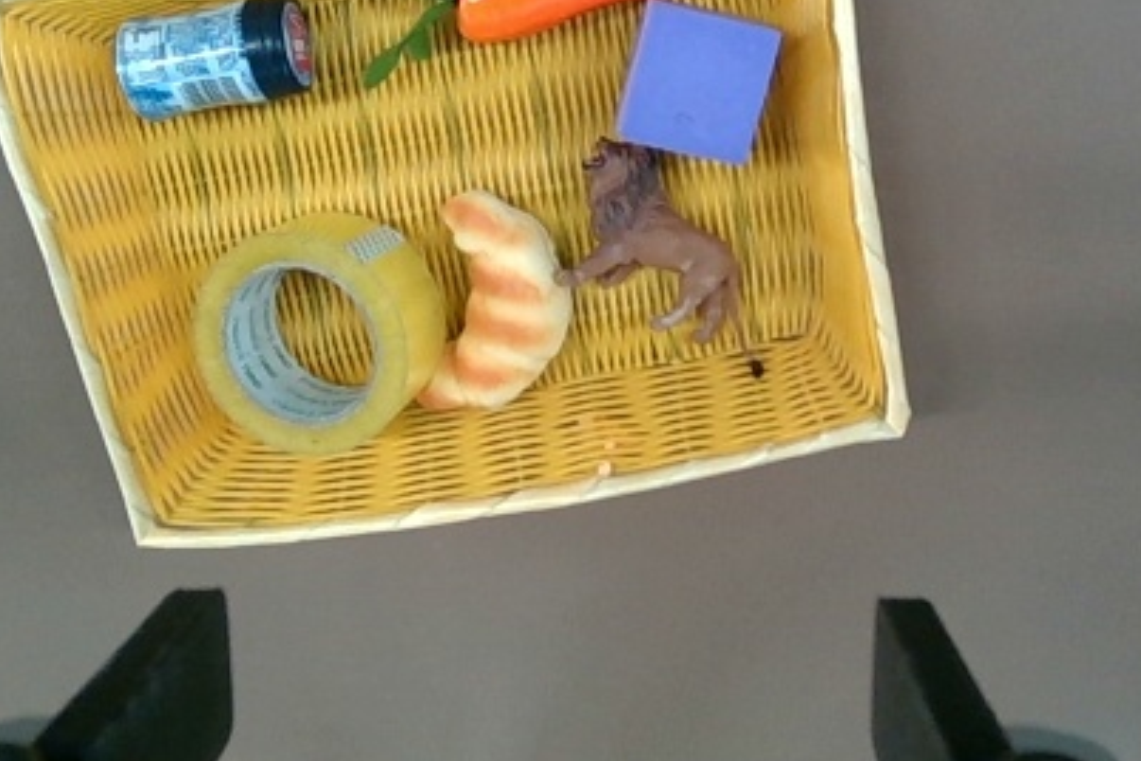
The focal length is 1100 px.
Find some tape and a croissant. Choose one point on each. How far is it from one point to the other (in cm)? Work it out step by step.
Tape: pixel (307, 415), depth ~ 53.7 cm
Croissant: pixel (517, 319), depth ~ 53.8 cm
Difference in the image plane ~ 11.3 cm
Depth difference = 53.8 - 53.7 = 0.1 cm
Total distance = sqrt(difference in the image plane**2 + depth difference**2) = sqrt(11.3**2 + 0.1**2) = 11.3 cm
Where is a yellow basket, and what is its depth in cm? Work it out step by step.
Pixel: (131, 203)
Edge pixels: (55, 290), (862, 114)
Span in the image = sqrt((862 - 55)**2 + (290 - 114)**2) = 826 px
Actual span ~ 38.2 cm
Distance from the camera = focal length * actual span / span in the image = 1100 * 38.2 / 826 = 50.9 cm
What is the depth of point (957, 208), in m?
0.556
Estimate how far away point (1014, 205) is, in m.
0.555
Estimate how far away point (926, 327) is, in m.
0.570
